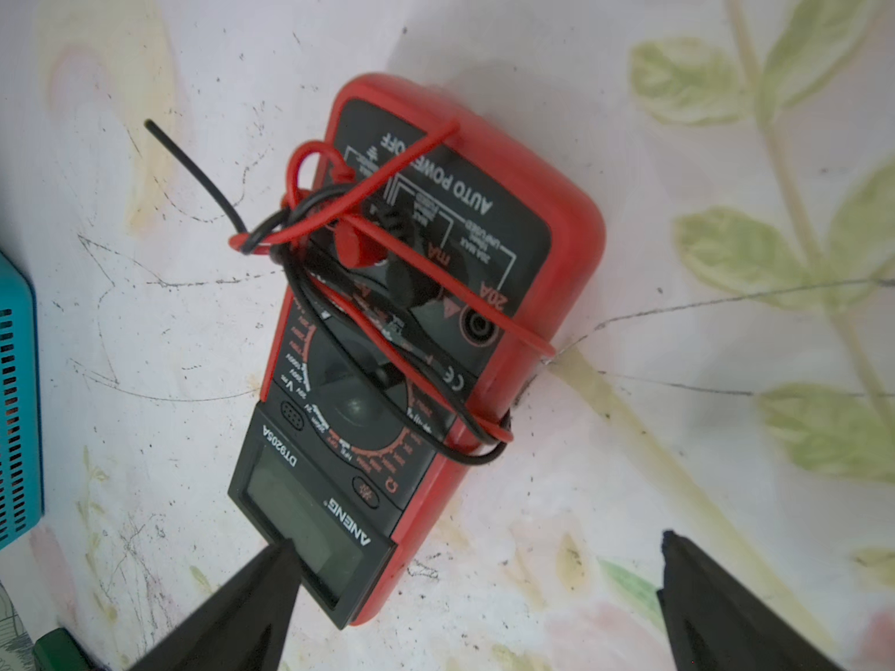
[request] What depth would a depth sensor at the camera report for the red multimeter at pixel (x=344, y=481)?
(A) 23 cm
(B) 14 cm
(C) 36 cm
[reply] (B)
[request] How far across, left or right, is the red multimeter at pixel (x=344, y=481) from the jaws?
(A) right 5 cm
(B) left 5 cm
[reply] (B)
